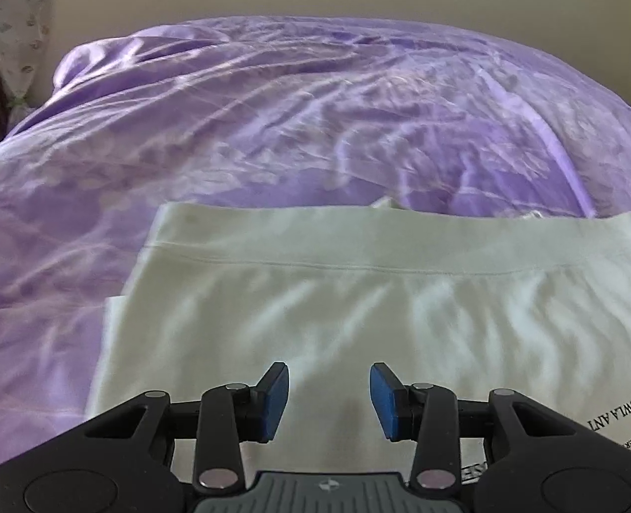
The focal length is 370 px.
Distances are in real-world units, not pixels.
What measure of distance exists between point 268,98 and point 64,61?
0.508m

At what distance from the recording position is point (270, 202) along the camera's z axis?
28.6cm

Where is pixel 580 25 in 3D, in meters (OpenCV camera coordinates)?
(1.544, -1.419, 1.454)

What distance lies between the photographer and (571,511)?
40 millimetres

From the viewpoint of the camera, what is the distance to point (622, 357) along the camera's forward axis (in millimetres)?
196

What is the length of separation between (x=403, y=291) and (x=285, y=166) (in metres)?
0.154

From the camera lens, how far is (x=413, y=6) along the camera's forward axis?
1.452 m

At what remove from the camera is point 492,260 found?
0.270 meters

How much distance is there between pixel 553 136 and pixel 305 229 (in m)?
0.381

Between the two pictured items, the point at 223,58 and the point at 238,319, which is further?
the point at 223,58

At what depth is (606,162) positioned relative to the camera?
1.332 ft

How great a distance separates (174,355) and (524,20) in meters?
2.230

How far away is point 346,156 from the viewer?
340mm

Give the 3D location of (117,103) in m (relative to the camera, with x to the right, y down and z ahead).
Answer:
(-0.245, -0.192, 0.386)

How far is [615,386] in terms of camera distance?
0.585 ft

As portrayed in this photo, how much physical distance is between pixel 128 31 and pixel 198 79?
1.404 m

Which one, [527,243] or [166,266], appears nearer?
[166,266]

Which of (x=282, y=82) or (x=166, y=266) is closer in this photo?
(x=166, y=266)

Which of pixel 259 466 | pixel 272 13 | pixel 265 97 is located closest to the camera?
pixel 259 466

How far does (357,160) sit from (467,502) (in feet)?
1.035

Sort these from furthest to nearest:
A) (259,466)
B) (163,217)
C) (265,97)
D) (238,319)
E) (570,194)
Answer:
(265,97) > (570,194) > (163,217) > (238,319) > (259,466)

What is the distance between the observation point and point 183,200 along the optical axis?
0.287 m

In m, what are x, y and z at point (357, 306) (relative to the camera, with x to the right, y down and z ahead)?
(0.026, 0.031, 0.228)
